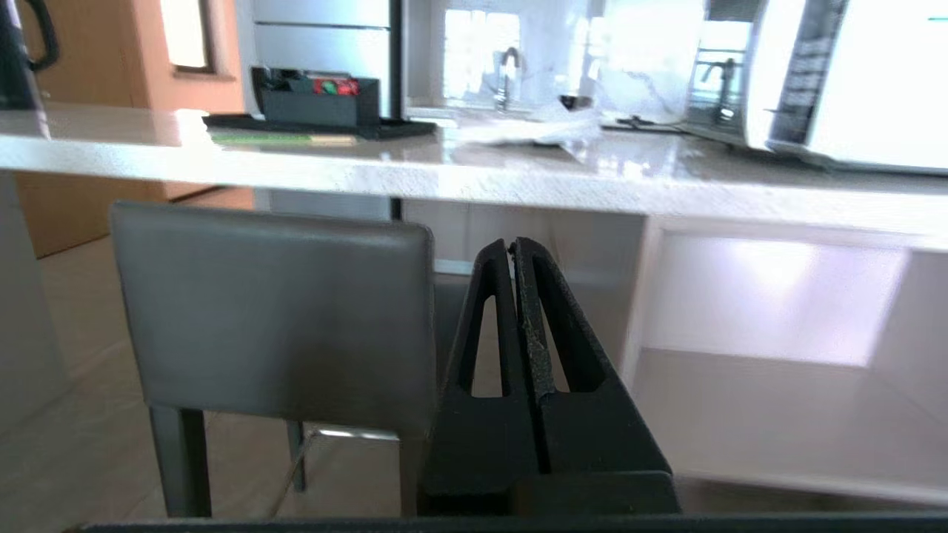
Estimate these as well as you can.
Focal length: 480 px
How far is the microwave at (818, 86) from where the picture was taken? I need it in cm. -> ~60.5 centimeters
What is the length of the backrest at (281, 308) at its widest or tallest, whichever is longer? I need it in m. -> ~0.361 meters
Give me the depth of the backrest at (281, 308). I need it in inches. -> ~20.8 inches
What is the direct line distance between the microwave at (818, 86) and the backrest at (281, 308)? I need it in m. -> ~0.710 meters
